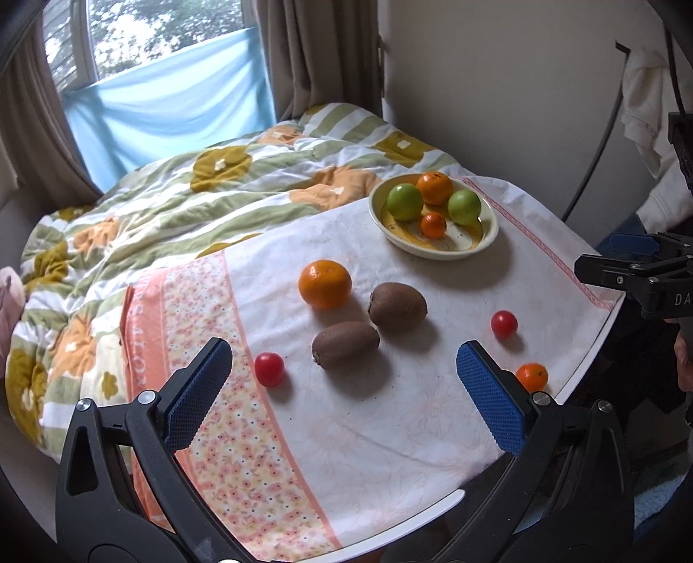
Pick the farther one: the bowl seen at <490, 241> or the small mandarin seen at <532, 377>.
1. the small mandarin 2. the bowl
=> 2
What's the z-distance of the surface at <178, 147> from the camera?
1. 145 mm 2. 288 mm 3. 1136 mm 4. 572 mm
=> 3
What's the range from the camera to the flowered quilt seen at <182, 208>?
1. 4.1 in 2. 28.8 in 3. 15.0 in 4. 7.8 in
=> 2
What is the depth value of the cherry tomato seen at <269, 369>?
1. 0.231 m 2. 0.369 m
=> 1
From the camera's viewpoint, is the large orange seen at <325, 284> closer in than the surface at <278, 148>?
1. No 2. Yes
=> 2
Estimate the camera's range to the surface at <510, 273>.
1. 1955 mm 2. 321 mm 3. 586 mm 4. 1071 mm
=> 2
